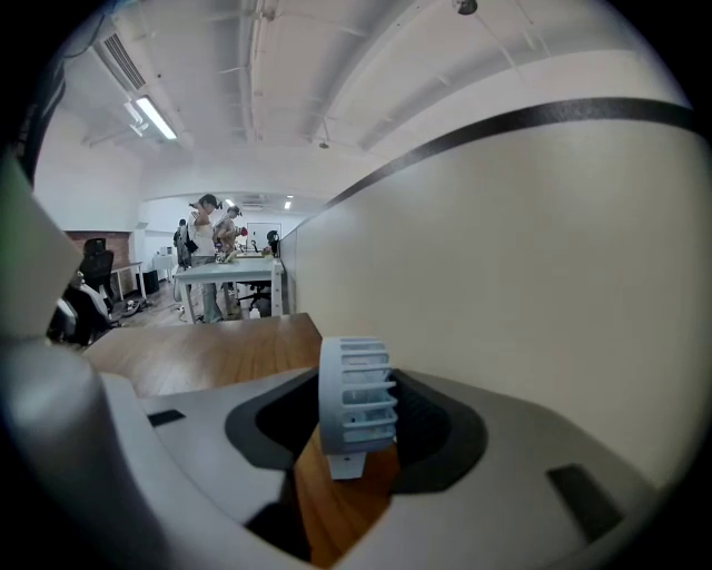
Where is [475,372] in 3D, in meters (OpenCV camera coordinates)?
(0.066, 0.049, 0.076)

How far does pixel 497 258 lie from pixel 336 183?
14.609 feet

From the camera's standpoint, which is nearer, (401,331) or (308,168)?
(401,331)

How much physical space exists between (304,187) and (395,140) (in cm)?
241.7

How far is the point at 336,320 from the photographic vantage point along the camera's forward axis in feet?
0.865

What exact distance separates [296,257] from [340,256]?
18.78 inches

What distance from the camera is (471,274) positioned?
8.1cm

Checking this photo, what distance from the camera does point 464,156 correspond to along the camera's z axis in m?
0.075

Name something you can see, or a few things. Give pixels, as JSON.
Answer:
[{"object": "fan", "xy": [356, 404]}]

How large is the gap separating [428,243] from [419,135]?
14.644ft

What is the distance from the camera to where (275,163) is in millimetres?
3015

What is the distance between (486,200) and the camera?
6.9 centimetres

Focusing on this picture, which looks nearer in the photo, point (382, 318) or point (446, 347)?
point (446, 347)

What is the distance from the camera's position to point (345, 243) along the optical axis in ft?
0.738

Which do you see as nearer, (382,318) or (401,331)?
(401,331)

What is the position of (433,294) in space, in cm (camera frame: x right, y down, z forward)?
(4.9, 0.7, 10.4)

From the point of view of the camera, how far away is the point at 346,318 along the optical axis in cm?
22.7

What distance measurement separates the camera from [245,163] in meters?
2.740
